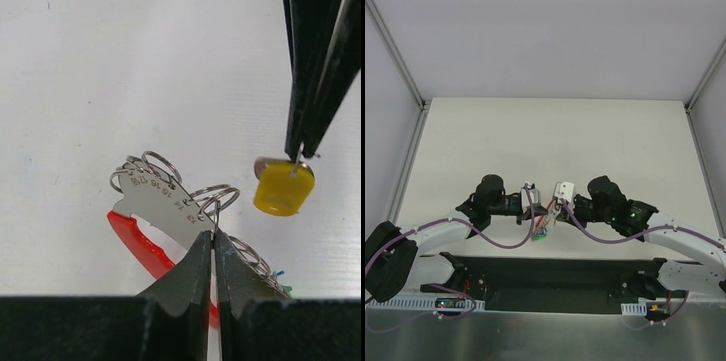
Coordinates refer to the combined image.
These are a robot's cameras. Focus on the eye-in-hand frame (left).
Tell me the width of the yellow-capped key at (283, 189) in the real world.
0.9 inches

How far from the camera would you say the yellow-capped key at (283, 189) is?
5.5 inches

